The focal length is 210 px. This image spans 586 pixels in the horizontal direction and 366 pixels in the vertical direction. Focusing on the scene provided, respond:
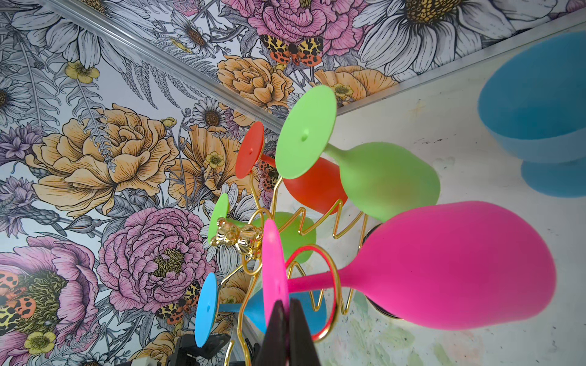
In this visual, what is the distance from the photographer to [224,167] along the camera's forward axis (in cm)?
79.5

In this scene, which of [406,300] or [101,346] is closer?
[406,300]

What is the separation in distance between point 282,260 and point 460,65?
51.8 centimetres

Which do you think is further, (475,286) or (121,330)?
(121,330)

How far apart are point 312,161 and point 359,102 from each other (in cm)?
51.7

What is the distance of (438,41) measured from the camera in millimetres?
382

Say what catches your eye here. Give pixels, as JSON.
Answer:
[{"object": "pink wine glass", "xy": [444, 266]}]

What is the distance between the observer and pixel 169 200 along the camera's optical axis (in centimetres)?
70.3

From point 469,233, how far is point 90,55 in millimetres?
898

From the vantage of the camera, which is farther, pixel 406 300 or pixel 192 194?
pixel 192 194

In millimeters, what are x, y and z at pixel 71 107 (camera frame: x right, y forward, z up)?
(-596, 567, 226)

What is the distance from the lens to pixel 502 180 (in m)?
0.291

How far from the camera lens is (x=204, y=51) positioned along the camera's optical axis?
0.603 m

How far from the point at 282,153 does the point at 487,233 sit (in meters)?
0.148

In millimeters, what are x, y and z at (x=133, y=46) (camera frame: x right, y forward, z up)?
(-462, 617, 415)

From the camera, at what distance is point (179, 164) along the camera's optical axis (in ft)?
2.339

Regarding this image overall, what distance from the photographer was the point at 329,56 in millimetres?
488

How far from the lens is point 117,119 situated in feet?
2.035
